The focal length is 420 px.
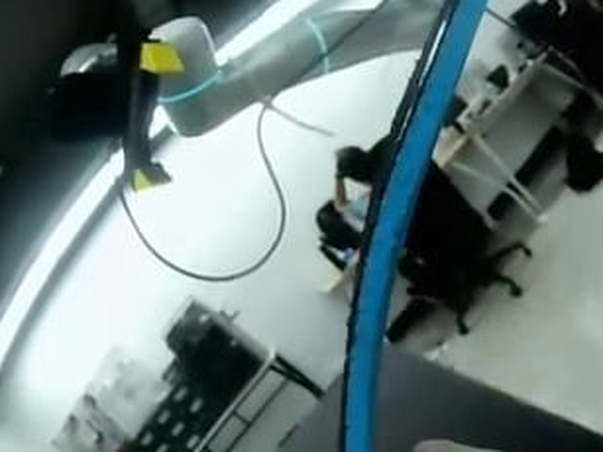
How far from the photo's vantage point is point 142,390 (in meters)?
2.565

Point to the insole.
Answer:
(407, 183)

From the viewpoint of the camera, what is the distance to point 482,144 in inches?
107.07

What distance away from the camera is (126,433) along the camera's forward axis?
246.7 cm

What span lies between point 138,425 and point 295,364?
123.5 centimetres

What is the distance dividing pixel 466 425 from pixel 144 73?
0.438 metres

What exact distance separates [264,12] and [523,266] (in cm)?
252.1

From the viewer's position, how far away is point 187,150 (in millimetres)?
3211

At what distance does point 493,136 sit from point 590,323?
222.6 cm

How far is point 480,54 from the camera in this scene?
3439 mm

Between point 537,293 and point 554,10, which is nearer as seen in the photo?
point 537,293

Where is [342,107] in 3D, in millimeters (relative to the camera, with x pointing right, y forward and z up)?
(309, 3305, 984)

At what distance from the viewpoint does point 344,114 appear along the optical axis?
329.1 centimetres

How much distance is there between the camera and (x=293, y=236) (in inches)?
121.20

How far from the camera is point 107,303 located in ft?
9.875

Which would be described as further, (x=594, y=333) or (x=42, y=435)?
(x=42, y=435)

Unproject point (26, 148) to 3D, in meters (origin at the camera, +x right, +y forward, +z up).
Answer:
(-2.198, 2.770, 0.749)

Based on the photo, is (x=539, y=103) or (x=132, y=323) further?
(x=539, y=103)
